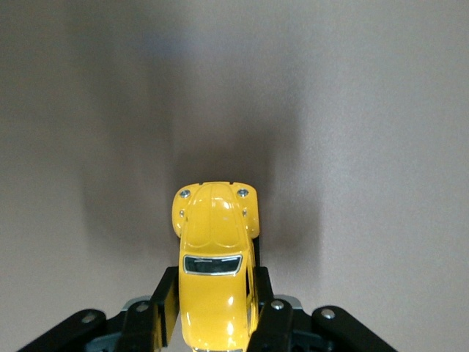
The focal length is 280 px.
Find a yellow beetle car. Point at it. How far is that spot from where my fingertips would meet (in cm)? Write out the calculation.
Where the fingertips would meet: at (217, 280), depth ~ 16.4 cm
Yellow beetle car: at (215, 214), depth ~ 13.8 cm
Ahead = object depth - fingertip depth = 13.8 - 16.4 = -2.6 cm
Right of the fingertips ~ 0.1 cm
Down from the fingertips ~ -4.2 cm
Total distance = sqrt(ahead**2 + right**2 + down**2) = sqrt((-2.6)**2 + 0.1**2 + (-4.2)**2) = 4.9 cm
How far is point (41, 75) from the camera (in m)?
0.160
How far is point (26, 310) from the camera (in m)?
0.181
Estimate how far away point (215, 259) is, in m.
0.132
